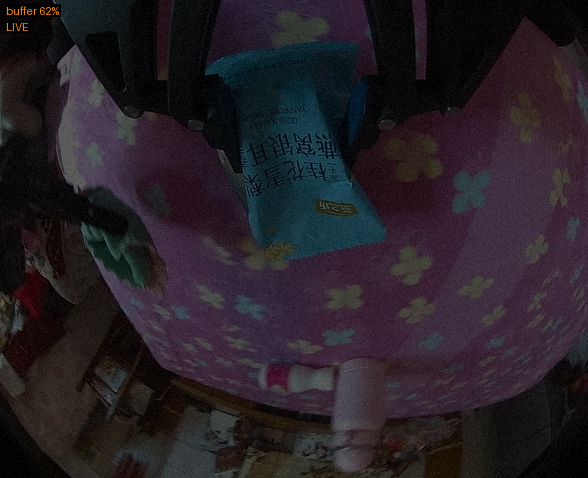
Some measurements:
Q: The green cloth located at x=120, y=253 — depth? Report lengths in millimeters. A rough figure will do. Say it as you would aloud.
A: one hundred fifty-three millimetres
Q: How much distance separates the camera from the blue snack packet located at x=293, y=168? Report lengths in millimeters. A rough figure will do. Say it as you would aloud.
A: one hundred seven millimetres
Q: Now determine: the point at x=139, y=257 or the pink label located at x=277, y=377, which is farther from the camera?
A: the pink label located at x=277, y=377
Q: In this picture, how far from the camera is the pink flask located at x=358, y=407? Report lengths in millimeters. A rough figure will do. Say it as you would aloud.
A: two hundred two millimetres
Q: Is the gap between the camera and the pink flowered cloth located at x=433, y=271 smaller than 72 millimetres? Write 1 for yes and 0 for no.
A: 0
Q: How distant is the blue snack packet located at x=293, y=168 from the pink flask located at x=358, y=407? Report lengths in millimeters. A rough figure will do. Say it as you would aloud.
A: two hundred eighty millimetres
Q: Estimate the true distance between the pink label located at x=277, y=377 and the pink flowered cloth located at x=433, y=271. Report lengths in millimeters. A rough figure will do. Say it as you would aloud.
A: two hundred sixty-one millimetres
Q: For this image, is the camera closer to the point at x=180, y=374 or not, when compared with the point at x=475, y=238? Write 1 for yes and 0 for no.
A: 0
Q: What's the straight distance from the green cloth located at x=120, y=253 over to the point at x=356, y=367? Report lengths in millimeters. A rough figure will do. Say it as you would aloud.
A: three hundred seven millimetres
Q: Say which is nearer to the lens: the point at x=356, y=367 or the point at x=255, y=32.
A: the point at x=255, y=32
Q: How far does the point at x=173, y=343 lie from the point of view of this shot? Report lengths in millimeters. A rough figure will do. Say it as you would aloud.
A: four hundred seven millimetres
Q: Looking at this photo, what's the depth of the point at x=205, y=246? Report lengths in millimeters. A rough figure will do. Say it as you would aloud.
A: two hundred eighteen millimetres
